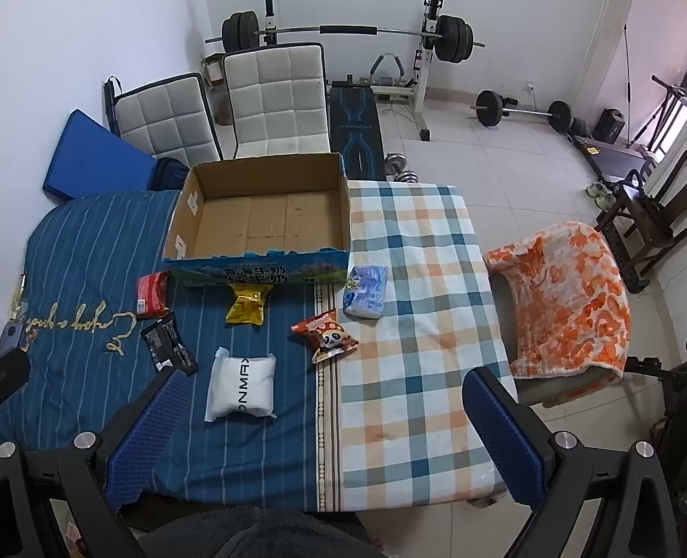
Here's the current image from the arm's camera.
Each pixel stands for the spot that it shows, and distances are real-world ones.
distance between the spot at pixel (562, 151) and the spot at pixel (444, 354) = 2538 mm
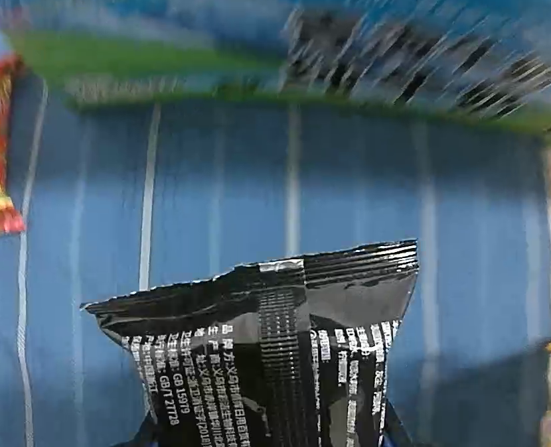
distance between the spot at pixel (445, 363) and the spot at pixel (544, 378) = 68 mm
